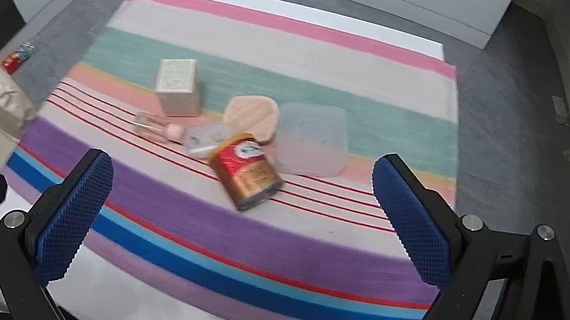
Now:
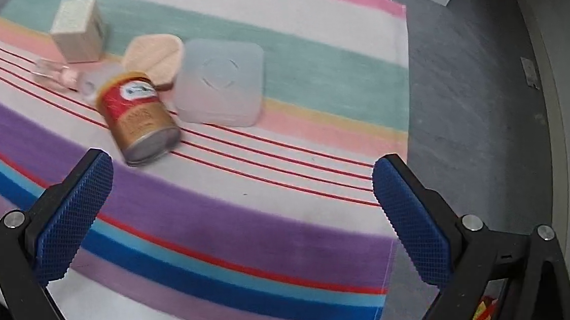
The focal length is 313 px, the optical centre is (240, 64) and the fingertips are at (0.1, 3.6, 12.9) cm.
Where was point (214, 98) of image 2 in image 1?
[308, 154]
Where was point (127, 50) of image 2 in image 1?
[226, 109]
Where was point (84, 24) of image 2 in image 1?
[189, 85]
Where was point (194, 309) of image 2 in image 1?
out of view
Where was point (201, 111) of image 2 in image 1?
[296, 164]
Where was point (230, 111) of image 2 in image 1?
[320, 165]
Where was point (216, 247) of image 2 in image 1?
[304, 275]
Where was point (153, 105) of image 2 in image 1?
[264, 162]
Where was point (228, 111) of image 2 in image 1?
[319, 165]
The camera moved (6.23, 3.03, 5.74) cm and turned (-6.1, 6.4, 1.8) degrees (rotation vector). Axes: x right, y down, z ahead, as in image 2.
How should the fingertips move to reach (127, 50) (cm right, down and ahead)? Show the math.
In image 1: (226, 109)
Lens distortion: too large to triangulate
Depth by eye ≈ 31.3 cm
Right of the camera ≈ -11.9 cm
Down from the camera ≈ -1.5 cm
From the fingertips = (right, down, depth) − fingertips = (-11.9, -1.5, 31.3) − (0.1, 3.6, 12.9) = (-12.0, -5.1, 18.4) cm
If I closed now, would that point be between the fingertips? no
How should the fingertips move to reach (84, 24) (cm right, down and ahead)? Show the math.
In image 1: (189, 85)
Lens distortion: too large to triangulate
Depth by eye ≈ 28.6 cm
Right of the camera ≈ -15.7 cm
Down from the camera ≈ -4.1 cm
From the fingertips = (right, down, depth) − fingertips = (-15.7, -4.1, 28.6) − (0.1, 3.6, 12.9) = (-15.8, -7.7, 15.7) cm
If I closed now, would that point be between the fingertips? no
